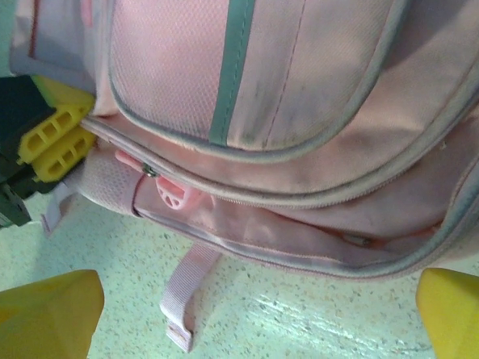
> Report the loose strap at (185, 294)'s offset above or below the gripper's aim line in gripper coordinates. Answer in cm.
Down by 11 cm.
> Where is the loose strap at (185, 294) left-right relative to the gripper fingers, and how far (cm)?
Left by 5 cm.
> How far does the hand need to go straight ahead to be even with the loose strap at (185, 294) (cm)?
About 9 cm.
